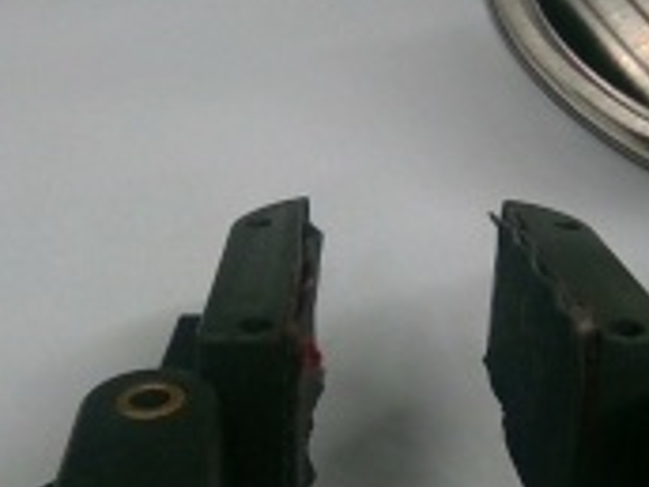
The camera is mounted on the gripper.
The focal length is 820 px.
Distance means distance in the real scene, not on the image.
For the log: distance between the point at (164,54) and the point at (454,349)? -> About 3.5 inches
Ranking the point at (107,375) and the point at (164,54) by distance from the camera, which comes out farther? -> The point at (164,54)
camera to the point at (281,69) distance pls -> About 6.7 inches
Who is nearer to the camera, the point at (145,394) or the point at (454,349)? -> The point at (145,394)
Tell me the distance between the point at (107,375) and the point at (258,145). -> About 2.1 inches
